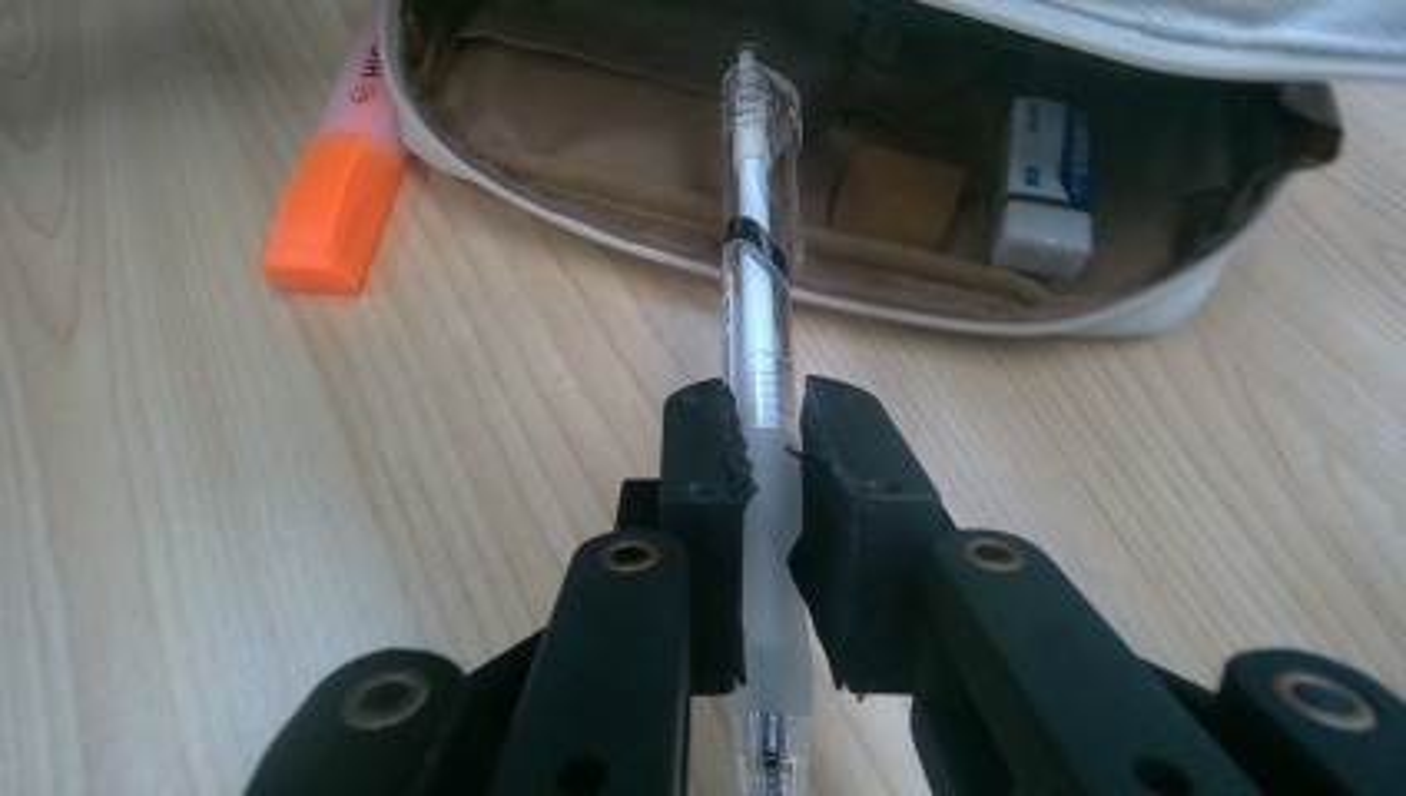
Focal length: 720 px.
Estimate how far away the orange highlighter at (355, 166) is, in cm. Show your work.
Physical span ≈ 2.6 cm
Endpoints: (305, 146), (400, 184)
Span in the image = √((400 − 305)² + (184 − 146)²) = 102 px
Distance from the camera = focal length × physical span / span in the image = 720 × 2.6 / 102 = 18.4 cm
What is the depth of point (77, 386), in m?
0.178
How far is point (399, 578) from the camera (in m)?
0.150
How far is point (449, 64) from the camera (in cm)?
20.6
